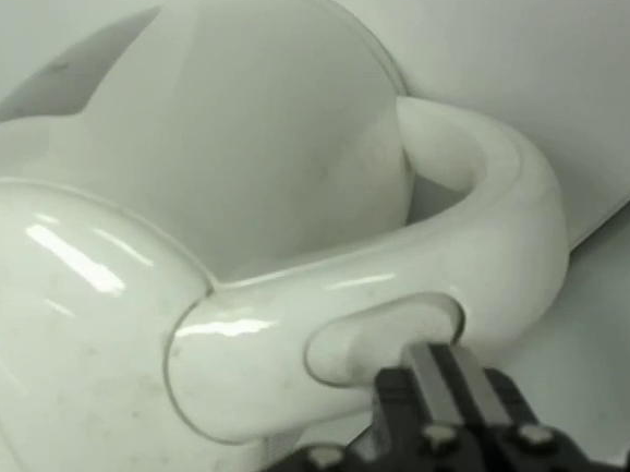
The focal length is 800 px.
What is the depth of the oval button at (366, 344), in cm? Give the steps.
True span ~ 3.7 cm
Edge pixels: (309, 373), (455, 300)
Span in the image = sqrt((455 - 309)**2 + (373 - 300)**2) = 163 px
Depth = focal length * true span / span in the image = 800 * 3.7 / 163 = 18.2 cm
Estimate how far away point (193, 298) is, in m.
0.180
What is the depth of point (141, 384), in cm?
18.6
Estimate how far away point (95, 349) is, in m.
0.184
